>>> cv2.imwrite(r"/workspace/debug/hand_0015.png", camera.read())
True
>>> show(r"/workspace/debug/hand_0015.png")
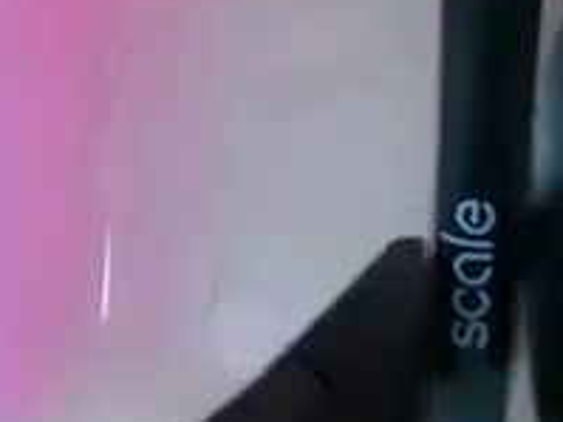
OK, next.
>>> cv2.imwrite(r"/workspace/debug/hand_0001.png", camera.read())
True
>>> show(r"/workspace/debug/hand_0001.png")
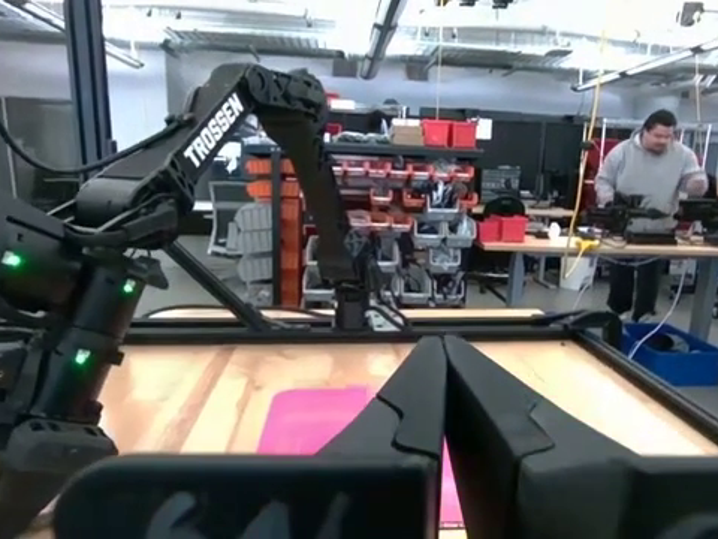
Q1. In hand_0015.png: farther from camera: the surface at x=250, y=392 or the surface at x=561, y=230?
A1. surface at x=561, y=230

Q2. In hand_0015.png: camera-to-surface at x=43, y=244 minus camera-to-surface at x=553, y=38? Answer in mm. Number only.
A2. 68

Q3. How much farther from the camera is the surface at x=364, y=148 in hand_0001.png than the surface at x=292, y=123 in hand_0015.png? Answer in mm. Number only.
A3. 2100

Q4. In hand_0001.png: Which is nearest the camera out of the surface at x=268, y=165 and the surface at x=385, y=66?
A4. surface at x=268, y=165

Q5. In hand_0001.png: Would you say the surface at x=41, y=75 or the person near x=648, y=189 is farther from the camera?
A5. surface at x=41, y=75

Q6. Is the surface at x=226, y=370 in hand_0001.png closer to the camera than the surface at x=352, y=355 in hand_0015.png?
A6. nope

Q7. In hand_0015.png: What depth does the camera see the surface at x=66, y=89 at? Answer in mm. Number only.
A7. 151

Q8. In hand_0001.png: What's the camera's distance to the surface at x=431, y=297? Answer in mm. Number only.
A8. 2308

